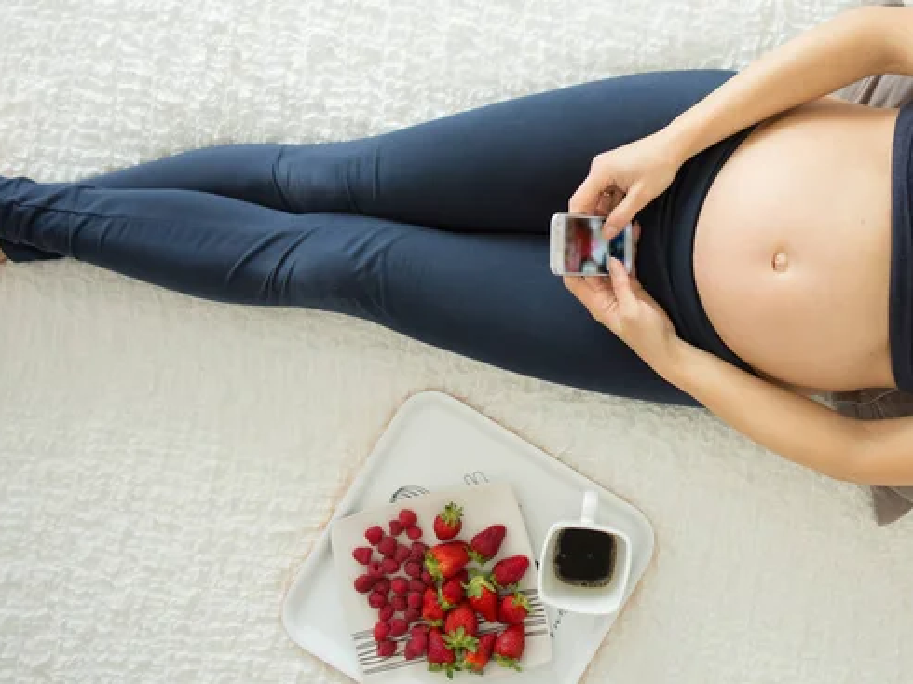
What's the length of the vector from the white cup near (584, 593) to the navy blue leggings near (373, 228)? 50.3 cm
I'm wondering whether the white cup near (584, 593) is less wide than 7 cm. no
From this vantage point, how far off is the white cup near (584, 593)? 162.1 cm
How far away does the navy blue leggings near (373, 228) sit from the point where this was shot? 156.9 cm
